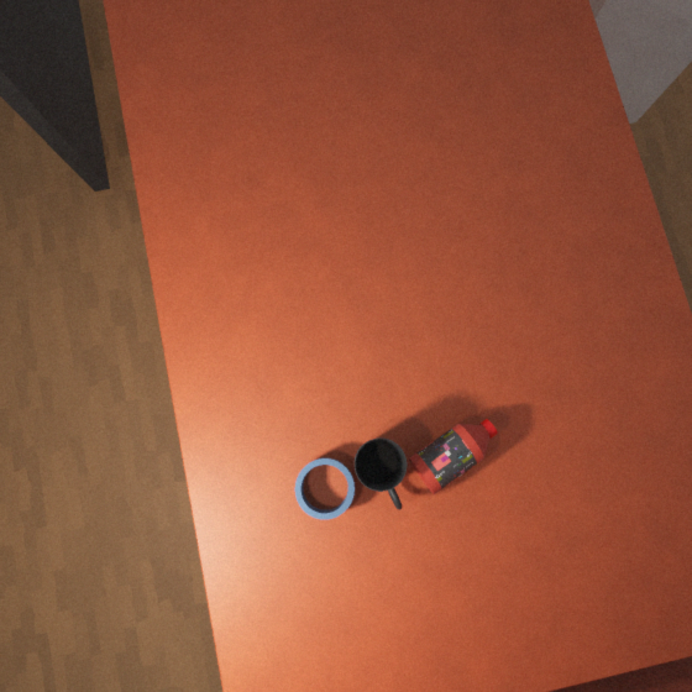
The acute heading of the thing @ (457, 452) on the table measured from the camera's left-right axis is 34 degrees.
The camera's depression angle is 81 degrees.
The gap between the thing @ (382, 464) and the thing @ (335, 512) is 0.9 centimetres.
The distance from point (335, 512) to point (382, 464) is 11.6 centimetres.
